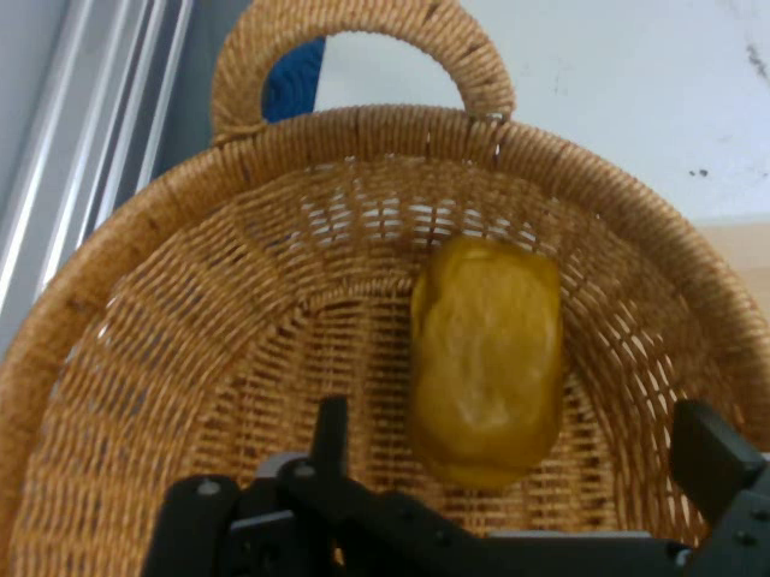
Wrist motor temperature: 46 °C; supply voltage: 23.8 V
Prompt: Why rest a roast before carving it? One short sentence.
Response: Resting helps the meat keep its juices when it is cut.

Prompt: Measure the yellow potato @ column 487, row 354 for me, longest side. I need it in meters.
Response: 0.088

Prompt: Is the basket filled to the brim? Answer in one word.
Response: No

Prompt: Looking at this photo, what's the depth of the yellow potato @ column 487, row 354? I need it in meters.
Response: 0.246

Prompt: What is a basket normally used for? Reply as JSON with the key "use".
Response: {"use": "holding and carrying things"}

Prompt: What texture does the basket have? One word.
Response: Woven

Prompt: Check whether the width of the yellow potato @ column 487, row 354 is under 0.03 meters. Return a boolean.
Response: False

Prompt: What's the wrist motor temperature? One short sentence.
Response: The wrist motor temperature is 46 °C.

